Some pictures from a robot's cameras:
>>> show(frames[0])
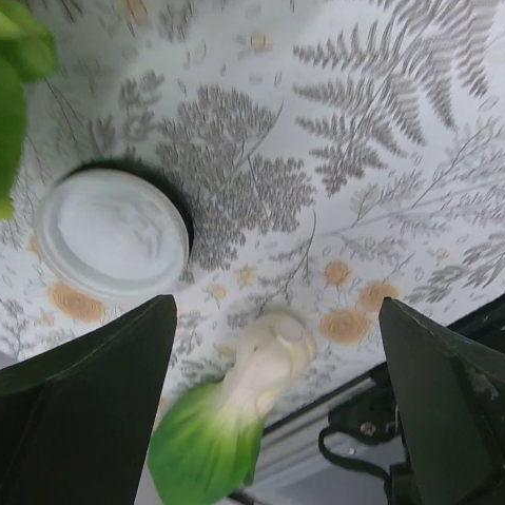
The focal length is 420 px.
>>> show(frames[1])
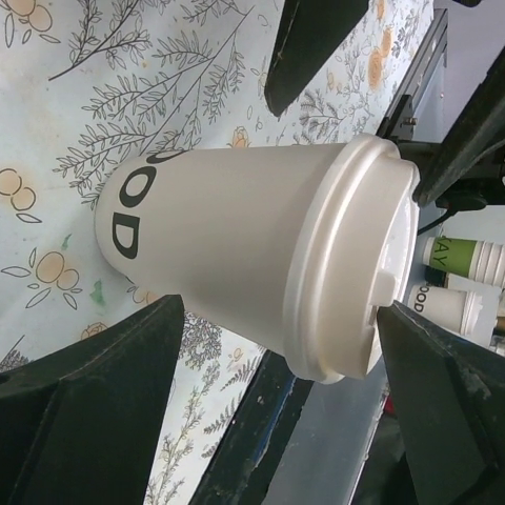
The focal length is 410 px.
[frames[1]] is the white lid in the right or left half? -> right
